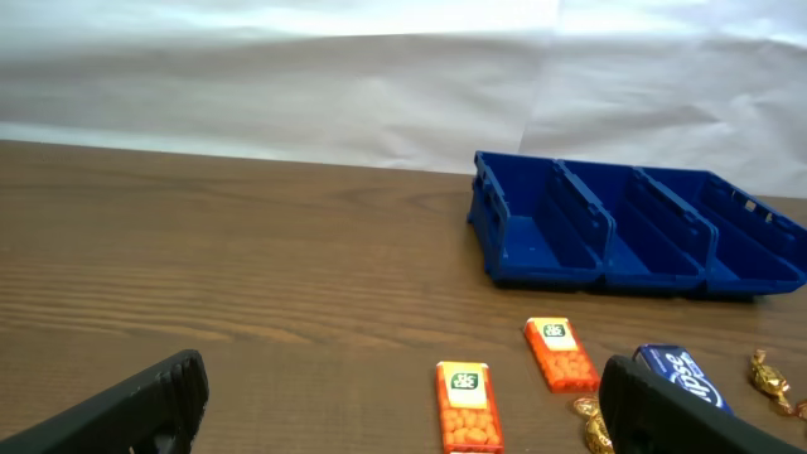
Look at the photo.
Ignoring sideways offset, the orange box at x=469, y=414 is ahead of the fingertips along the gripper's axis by 117 millimeters.
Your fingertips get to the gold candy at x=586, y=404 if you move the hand 128 millimeters to the right, 167 millimeters down and 141 millimeters forward.
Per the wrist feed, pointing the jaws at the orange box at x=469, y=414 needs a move down.
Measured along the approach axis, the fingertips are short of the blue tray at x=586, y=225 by 295 millimeters.
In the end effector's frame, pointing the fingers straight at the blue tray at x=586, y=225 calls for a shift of 167 millimeters to the right and 100 millimeters down.
